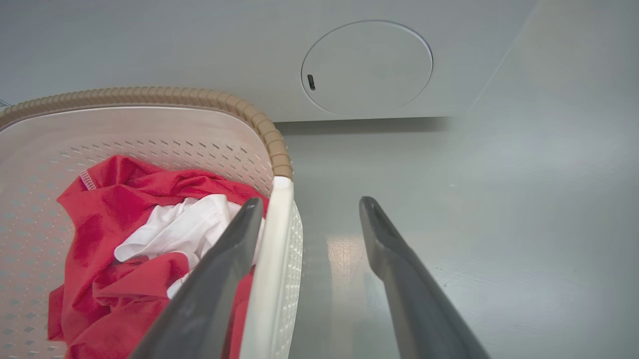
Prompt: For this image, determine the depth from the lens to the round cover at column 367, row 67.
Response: 212 millimeters

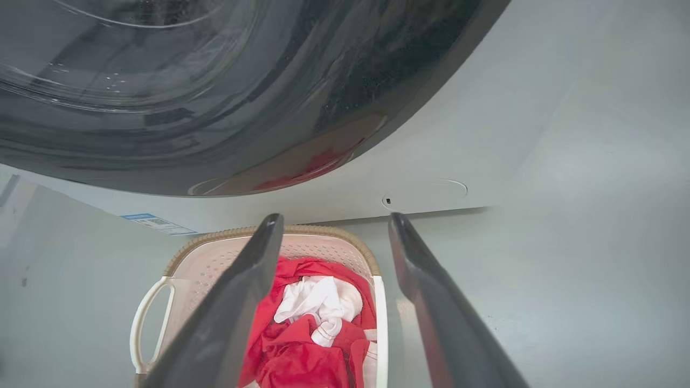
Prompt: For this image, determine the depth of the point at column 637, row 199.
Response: 356 millimeters

